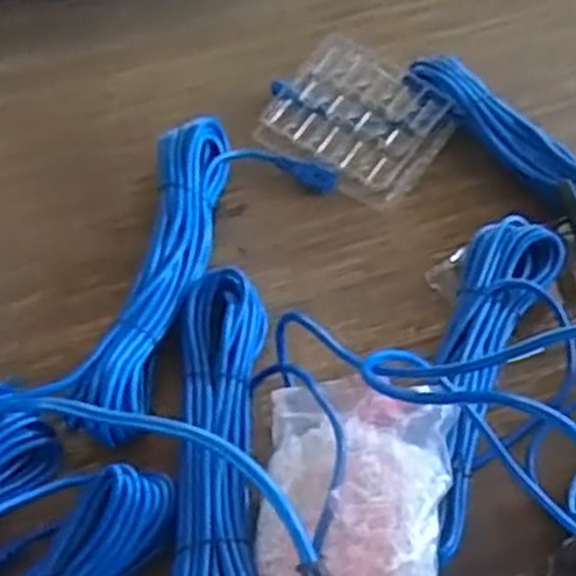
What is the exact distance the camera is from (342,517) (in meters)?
0.598

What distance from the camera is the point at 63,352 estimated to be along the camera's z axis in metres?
0.817

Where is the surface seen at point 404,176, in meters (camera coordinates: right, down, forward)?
(0.118, -0.112, 0.900)

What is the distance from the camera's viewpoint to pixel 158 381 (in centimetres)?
77.7

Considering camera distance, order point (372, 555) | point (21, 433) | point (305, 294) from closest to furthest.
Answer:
point (372, 555) < point (21, 433) < point (305, 294)

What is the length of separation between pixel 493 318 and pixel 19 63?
627 mm

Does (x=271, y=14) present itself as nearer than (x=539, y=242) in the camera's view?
No

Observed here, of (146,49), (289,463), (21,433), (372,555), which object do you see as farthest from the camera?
(146,49)

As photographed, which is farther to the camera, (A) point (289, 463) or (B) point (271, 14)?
(B) point (271, 14)

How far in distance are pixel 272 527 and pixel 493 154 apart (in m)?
0.457

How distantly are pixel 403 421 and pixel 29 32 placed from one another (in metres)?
0.707

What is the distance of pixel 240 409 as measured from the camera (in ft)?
2.389

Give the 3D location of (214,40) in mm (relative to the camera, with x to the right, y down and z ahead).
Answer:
(-80, -279, 1059)

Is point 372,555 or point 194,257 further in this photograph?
point 194,257

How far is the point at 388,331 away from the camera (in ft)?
2.709

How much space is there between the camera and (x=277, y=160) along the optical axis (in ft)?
3.014

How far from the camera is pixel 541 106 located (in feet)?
3.392

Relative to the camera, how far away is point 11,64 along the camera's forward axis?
41.62 inches

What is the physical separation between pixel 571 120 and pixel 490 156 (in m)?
0.154

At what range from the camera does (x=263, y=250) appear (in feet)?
2.867

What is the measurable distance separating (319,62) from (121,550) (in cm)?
55.0

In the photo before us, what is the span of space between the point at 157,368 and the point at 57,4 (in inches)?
21.76

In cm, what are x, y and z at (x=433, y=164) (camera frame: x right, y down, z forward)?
(14.9, -12.5, 90.6)
